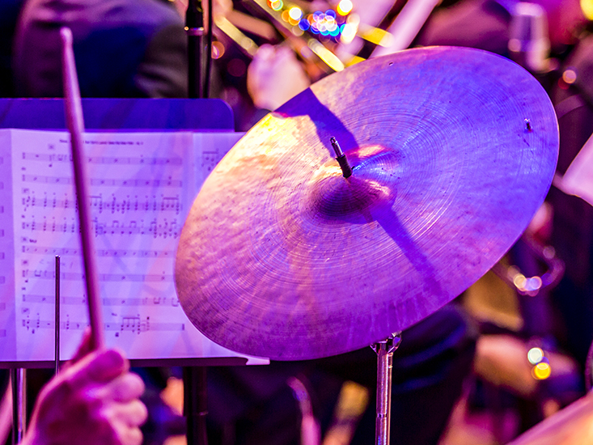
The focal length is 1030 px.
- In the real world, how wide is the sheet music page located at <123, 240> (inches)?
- 9.3 in
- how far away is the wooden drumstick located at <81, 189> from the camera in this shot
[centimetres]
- 94.0 cm
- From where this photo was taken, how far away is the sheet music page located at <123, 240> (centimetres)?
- 152.8 cm
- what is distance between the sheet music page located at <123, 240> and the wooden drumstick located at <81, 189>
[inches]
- 23.3 in
